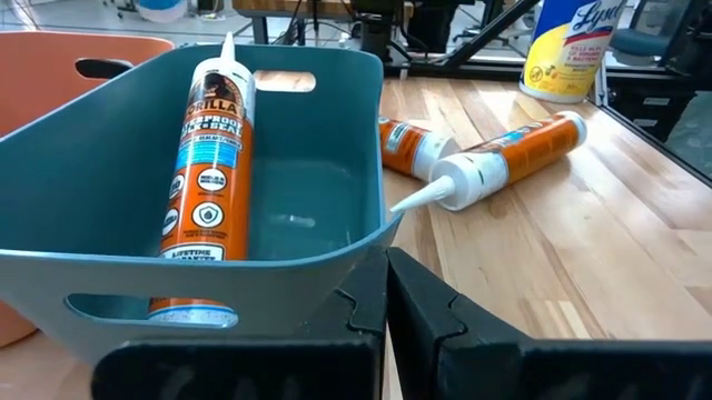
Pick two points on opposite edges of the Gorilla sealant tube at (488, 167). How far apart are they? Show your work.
True size ≈ 5.0 cm
Endpoints: (477, 145), (499, 189)
Apparent size = √((499 − 477)² + (189 − 145)²) = 49 px
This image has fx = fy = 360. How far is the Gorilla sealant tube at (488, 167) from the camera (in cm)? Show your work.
Depth = focal length × true size ÷ apparent size = 360 × 5.0 ÷ 49 = 36.7 cm
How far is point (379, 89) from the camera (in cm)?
29.7
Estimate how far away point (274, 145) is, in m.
0.397
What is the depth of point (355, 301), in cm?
7.0
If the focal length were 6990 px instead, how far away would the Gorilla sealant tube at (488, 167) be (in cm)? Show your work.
Depth = focal length × true size ÷ apparent size = 6990 × 5.0 ÷ 49 = 713.3 cm
